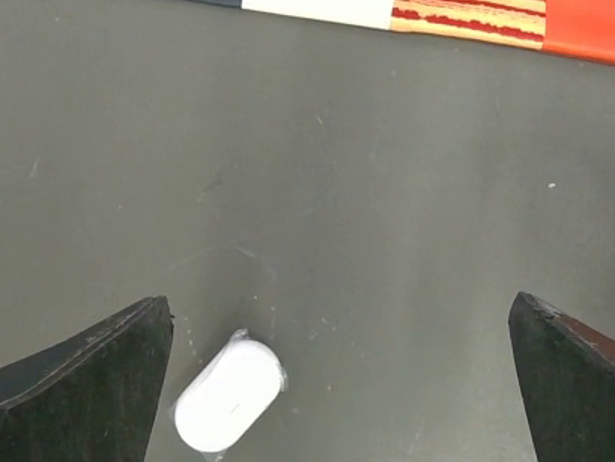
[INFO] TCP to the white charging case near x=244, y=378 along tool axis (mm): 64
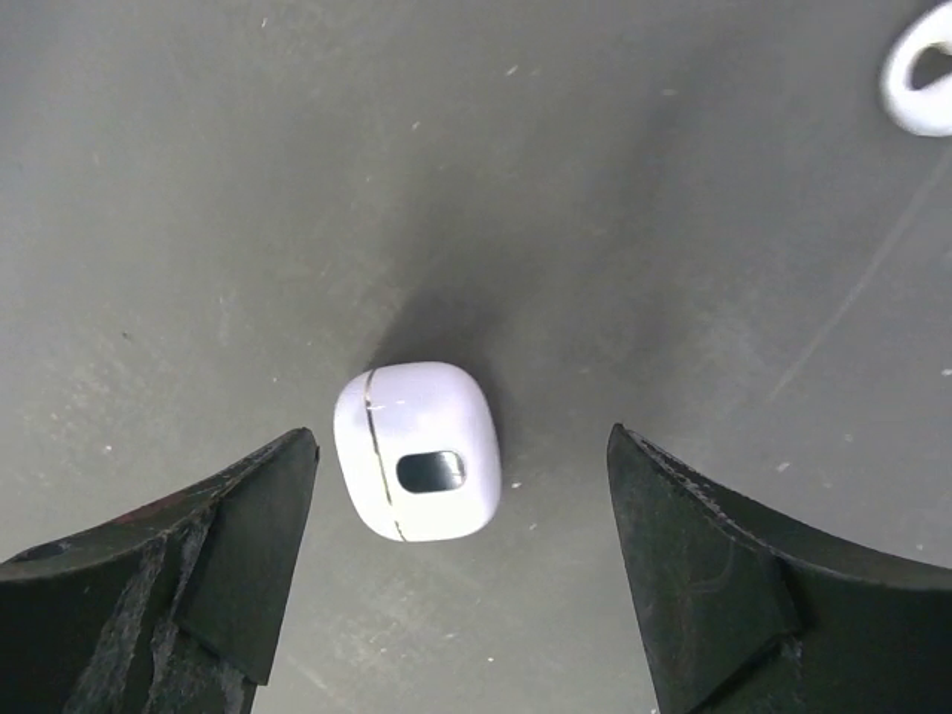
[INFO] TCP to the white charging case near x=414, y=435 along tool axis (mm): 5
